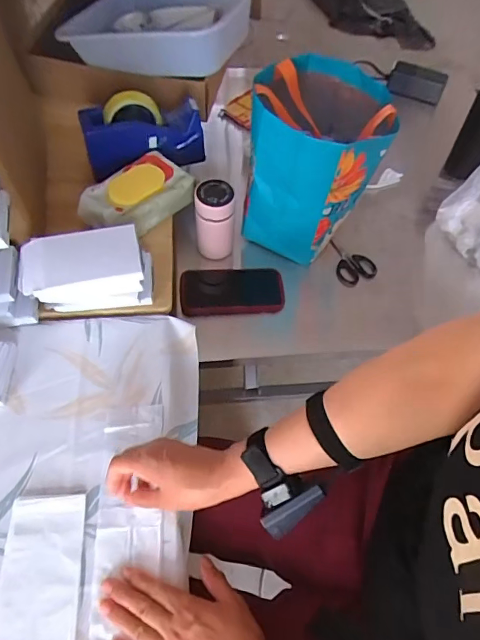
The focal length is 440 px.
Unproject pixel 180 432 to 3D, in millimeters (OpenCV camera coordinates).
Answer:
(-77, 144, 569)

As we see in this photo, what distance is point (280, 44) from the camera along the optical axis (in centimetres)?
238.3

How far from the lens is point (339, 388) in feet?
1.34

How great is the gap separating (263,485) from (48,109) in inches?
34.58

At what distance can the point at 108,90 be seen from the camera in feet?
2.94

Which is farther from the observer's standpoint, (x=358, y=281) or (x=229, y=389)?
(x=229, y=389)

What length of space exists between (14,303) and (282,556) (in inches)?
19.41

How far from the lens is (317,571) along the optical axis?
50.4 centimetres

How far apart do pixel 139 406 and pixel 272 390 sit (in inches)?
15.64

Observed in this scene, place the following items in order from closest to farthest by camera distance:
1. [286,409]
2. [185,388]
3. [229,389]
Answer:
[185,388] < [229,389] < [286,409]

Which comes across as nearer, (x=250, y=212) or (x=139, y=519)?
(x=139, y=519)

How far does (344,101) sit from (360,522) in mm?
683

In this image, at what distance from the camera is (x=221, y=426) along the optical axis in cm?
112.9

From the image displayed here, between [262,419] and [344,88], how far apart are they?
75.7 centimetres

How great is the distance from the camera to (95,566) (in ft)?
1.62

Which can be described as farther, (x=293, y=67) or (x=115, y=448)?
(x=293, y=67)

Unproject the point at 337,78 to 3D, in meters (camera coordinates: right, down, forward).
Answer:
(0.160, -0.395, 0.732)

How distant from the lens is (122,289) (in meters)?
0.63

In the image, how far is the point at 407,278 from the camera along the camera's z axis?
78.6 cm

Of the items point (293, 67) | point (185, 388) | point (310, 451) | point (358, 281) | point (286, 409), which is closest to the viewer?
point (310, 451)

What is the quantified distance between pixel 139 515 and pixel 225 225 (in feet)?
1.46

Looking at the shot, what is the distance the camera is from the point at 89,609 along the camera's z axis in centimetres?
47.1

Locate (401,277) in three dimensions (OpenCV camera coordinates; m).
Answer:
(0.287, -0.075, 0.785)
